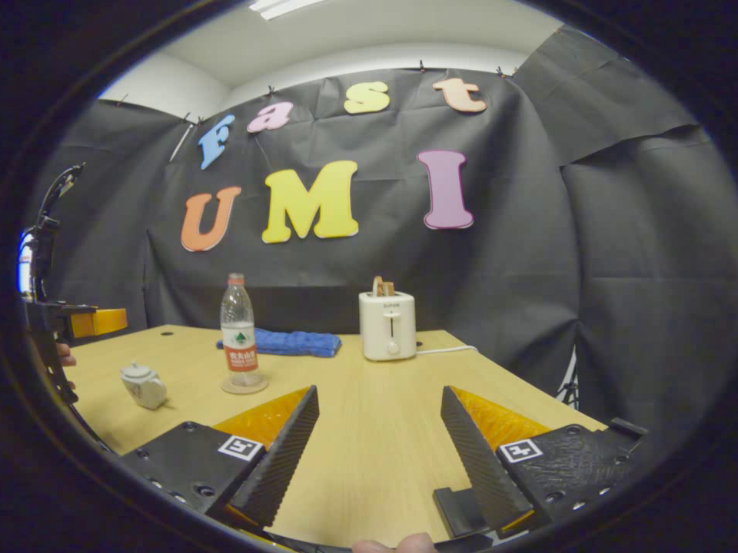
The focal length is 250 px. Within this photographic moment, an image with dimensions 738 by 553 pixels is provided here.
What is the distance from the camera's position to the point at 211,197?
0.877m

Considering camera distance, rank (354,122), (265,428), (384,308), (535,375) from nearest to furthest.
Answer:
1. (265,428)
2. (384,308)
3. (535,375)
4. (354,122)

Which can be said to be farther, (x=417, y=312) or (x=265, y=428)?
(x=417, y=312)

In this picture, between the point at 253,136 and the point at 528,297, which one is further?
the point at 253,136

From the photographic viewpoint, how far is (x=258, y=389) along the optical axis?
1.223ft

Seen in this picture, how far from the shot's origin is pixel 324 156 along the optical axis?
817 mm

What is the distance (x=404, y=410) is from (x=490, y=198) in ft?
2.330

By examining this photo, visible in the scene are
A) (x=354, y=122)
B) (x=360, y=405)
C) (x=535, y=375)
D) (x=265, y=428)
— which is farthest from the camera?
(x=354, y=122)

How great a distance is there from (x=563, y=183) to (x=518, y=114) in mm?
394

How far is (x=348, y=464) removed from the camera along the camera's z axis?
192 millimetres

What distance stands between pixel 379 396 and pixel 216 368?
1.227 feet

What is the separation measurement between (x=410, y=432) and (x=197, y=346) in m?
0.673

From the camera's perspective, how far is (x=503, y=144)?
66.3 centimetres

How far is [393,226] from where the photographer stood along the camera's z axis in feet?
2.436

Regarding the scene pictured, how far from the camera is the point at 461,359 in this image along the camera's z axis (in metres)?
0.527

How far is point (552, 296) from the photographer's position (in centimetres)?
61.1

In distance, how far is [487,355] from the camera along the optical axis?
27.27 inches

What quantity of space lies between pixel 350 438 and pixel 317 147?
3.297ft

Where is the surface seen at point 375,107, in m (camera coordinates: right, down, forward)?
(0.013, -0.809, 0.812)

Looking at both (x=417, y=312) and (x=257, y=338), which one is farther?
(x=417, y=312)

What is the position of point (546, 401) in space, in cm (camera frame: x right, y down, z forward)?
(27.4, 22.2, 26.3)

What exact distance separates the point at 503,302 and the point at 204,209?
123.8 cm

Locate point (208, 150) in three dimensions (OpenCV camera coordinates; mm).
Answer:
(-871, -763, 945)
